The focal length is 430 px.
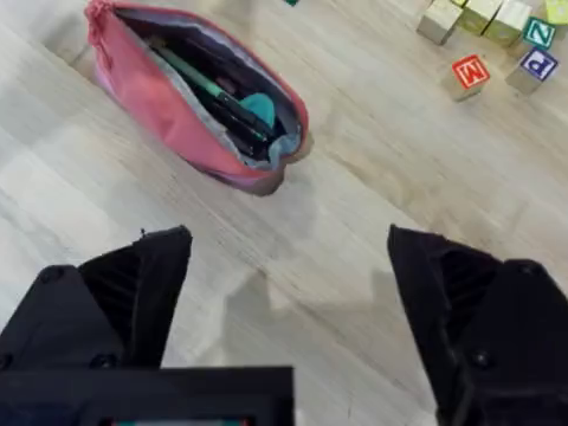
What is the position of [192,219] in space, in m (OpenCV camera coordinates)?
(-0.090, 0.006, 0.425)

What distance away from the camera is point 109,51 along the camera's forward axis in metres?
0.378

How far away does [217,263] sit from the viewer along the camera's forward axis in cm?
41.8

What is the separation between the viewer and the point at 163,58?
40.0cm

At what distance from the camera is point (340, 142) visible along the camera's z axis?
440 mm

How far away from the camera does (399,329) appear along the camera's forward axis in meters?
0.408

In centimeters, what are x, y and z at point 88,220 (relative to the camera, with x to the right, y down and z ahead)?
(-19.1, 0.7, 42.4)

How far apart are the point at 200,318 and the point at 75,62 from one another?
0.975 feet

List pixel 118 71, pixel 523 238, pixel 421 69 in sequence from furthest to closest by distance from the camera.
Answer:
pixel 421 69
pixel 523 238
pixel 118 71

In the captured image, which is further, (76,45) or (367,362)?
(76,45)

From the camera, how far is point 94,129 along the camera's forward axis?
17.34 inches

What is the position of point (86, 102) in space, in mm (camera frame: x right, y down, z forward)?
(-203, -114, 445)

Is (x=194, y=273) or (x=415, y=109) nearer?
(x=194, y=273)

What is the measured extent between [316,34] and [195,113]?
18.9 centimetres

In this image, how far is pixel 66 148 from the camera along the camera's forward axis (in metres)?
0.437

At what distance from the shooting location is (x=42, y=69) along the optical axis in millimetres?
451

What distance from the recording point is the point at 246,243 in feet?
1.384

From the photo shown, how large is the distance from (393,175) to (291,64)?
158 mm

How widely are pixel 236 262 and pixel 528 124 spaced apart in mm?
331

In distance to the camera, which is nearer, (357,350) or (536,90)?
(357,350)

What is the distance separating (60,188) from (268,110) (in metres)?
0.219

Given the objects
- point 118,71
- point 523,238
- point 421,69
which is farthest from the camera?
point 421,69

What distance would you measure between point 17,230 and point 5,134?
101 millimetres
